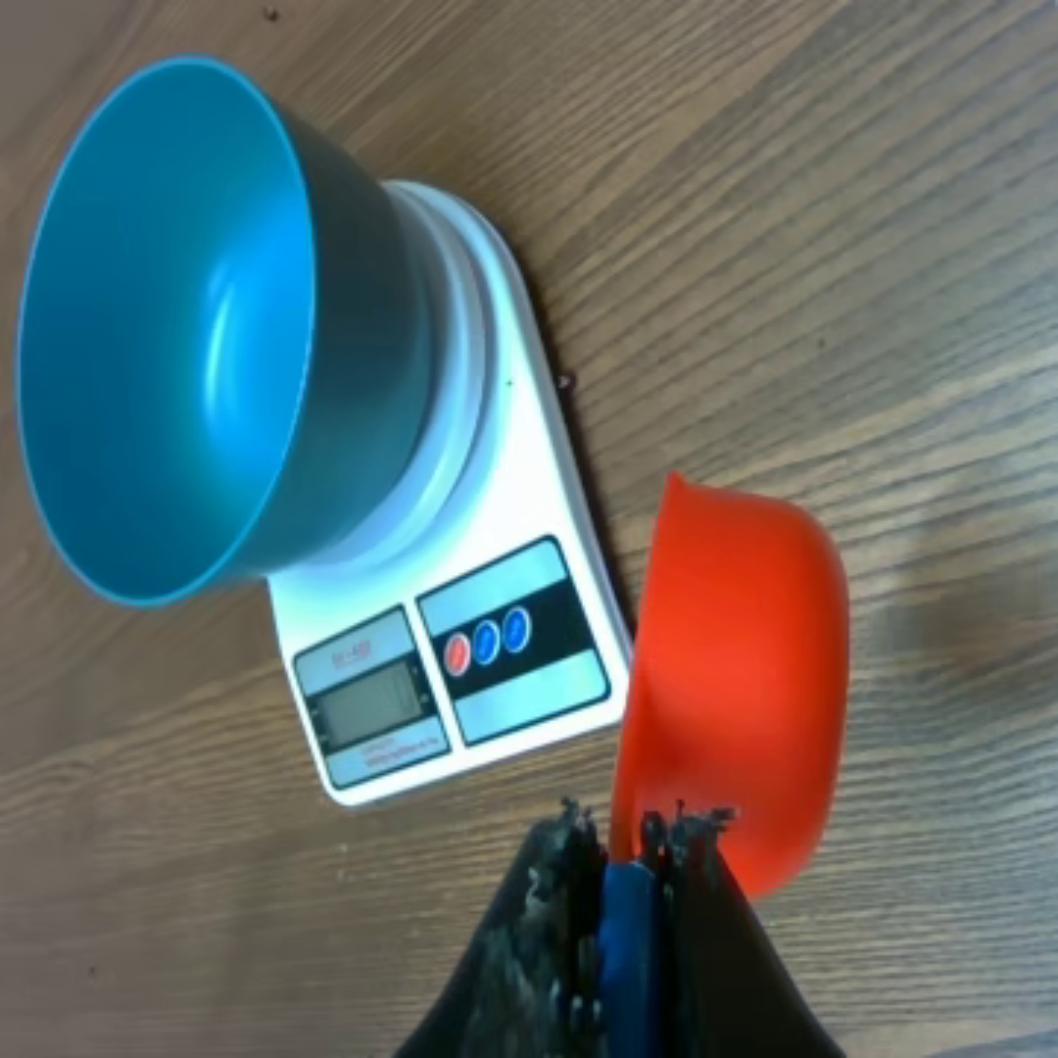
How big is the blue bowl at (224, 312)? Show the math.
Actual size ≈ 15.0 cm
Edge pixels: (224, 66), (224, 580)
Size in the image = 580 - 66 = 514 px
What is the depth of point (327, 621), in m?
0.36
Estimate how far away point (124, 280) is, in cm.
34.6
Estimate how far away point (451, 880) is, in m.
0.35
